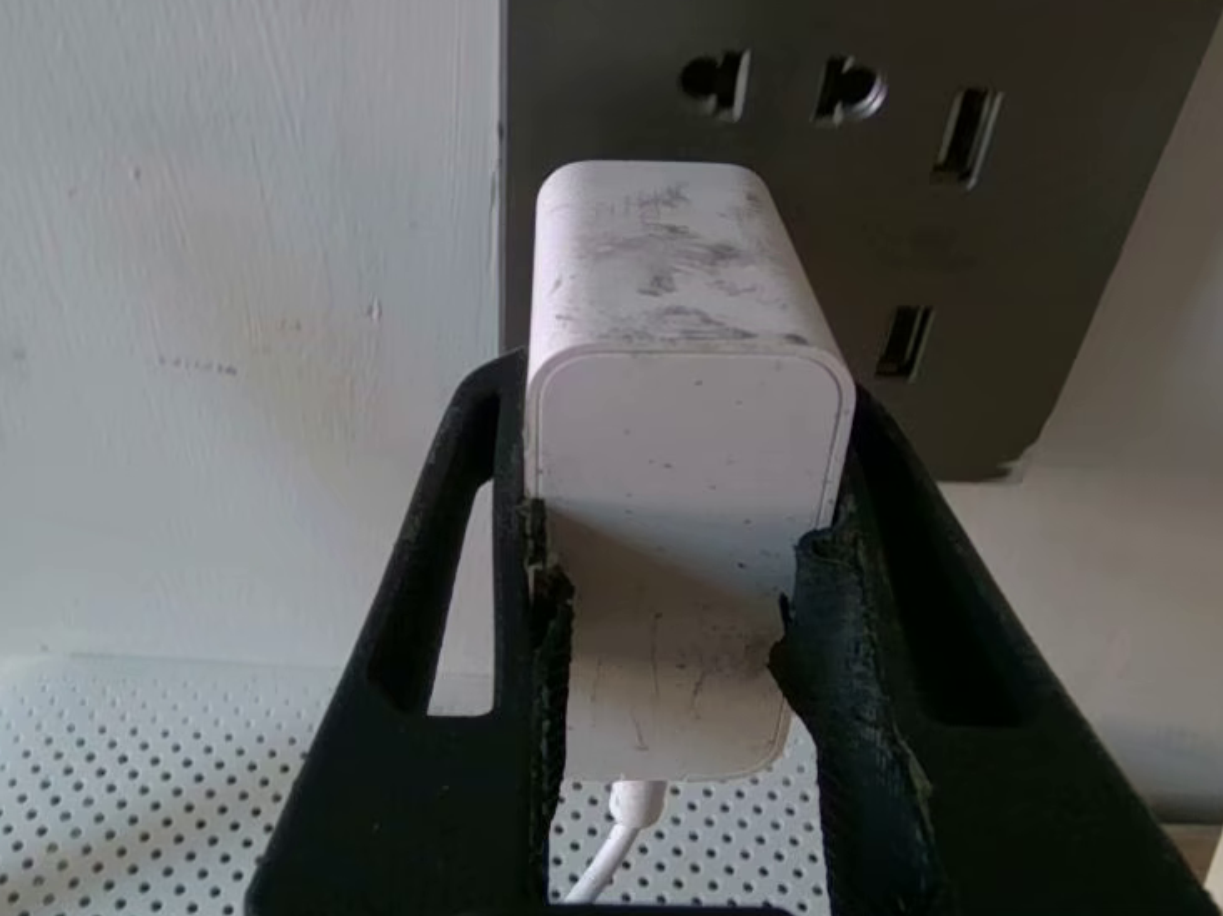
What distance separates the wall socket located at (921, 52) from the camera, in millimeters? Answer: about 137 mm
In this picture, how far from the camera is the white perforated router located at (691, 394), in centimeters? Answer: about 9.8 cm
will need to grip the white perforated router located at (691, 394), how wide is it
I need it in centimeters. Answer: about 2.9 cm
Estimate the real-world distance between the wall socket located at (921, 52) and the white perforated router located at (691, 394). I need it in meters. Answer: about 0.068 m
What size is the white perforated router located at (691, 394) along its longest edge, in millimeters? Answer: about 71 mm
